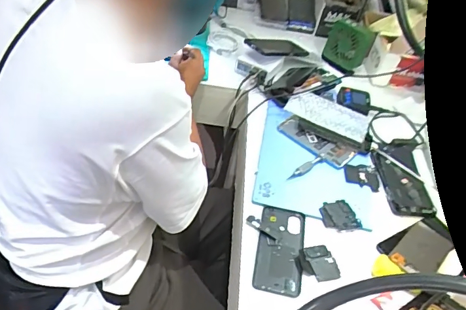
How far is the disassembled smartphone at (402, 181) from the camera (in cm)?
81.2
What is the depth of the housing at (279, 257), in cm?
69.1
